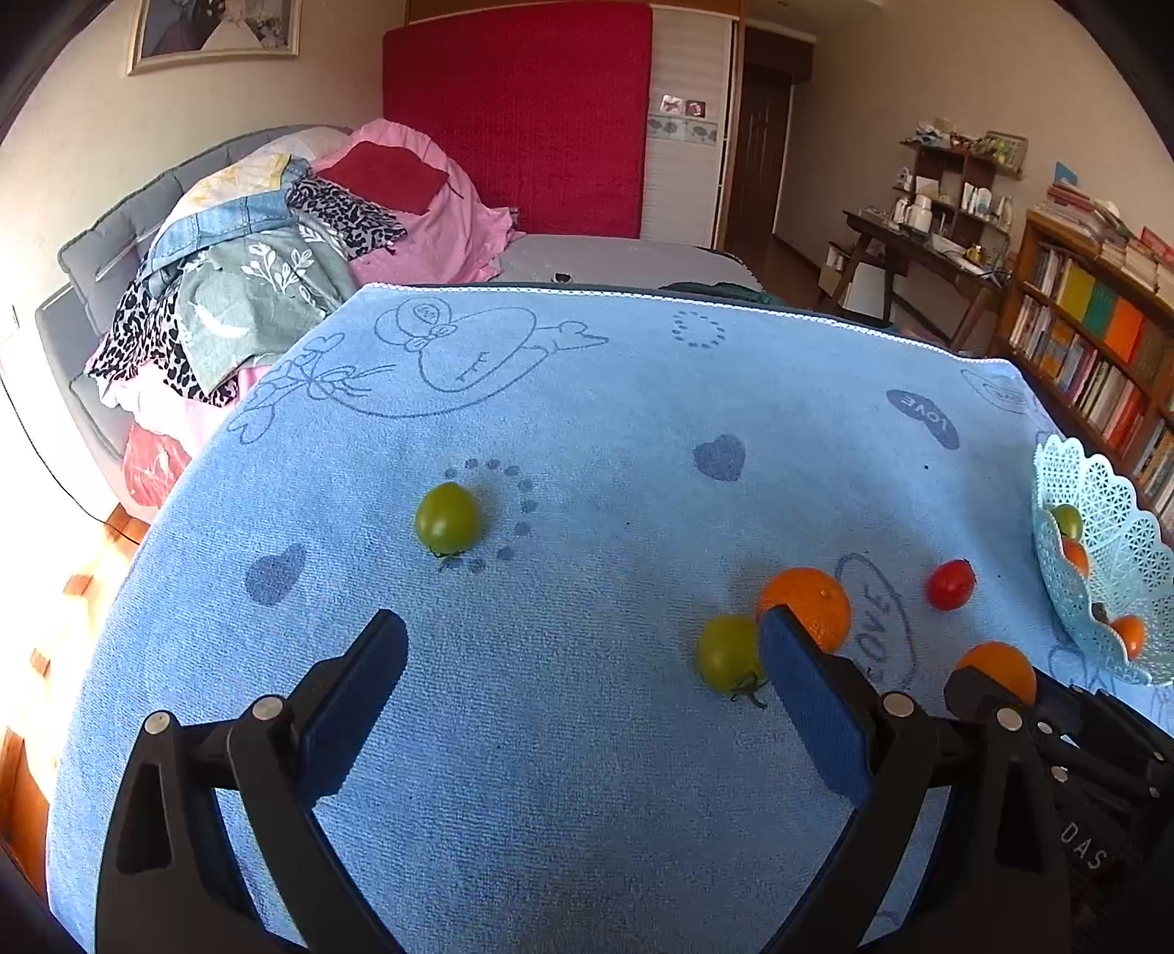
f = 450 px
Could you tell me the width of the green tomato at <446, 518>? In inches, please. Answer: approximately 1.1 inches
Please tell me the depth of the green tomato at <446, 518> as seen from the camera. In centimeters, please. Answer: approximately 17.6 centimeters
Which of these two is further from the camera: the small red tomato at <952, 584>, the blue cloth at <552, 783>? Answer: the small red tomato
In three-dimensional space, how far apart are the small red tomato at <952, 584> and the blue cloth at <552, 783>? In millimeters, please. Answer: approximately 201 millimeters
